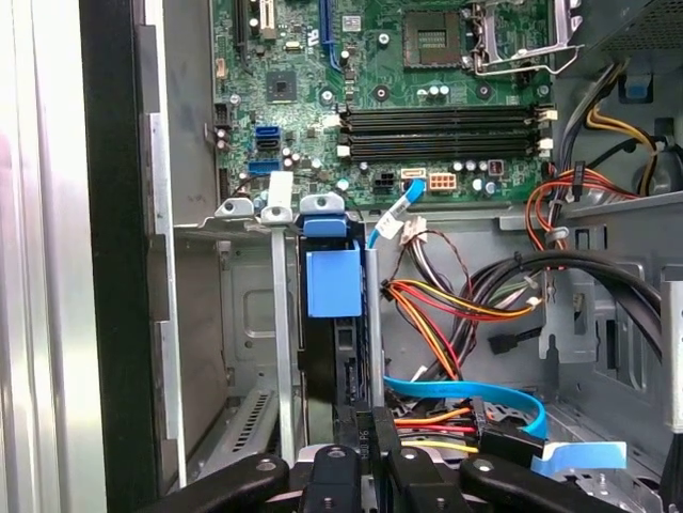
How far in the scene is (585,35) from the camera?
27.7cm

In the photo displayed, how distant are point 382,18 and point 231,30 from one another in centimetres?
10.9

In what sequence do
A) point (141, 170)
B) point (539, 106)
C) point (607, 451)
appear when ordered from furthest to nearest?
point (539, 106) → point (141, 170) → point (607, 451)

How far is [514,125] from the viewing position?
301mm

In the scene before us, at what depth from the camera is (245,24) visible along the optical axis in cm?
29.8

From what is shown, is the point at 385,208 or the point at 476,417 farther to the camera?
the point at 385,208

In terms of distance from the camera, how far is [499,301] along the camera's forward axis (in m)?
0.303

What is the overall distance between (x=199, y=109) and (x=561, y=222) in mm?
258

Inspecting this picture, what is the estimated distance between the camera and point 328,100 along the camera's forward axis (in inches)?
11.89

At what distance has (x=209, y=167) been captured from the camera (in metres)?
0.291

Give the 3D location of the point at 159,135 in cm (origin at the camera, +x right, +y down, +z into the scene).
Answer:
(-6.7, -4.7, 15.4)

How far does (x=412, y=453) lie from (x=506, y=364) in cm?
24.3

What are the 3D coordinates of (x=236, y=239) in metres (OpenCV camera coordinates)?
(-0.078, -0.017, 0.313)

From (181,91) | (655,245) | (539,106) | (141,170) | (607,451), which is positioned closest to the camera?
(607,451)

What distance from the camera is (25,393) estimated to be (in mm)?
321

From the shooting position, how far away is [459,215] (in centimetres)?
31.6

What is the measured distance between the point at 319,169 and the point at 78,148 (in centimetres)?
18.6

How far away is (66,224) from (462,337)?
0.985 feet

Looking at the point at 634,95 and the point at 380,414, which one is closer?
the point at 380,414

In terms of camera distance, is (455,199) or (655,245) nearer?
(655,245)

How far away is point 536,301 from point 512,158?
0.110m

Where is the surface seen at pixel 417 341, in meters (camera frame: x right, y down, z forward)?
(0.058, 0.060, 0.322)

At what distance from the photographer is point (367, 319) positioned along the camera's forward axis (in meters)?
0.177
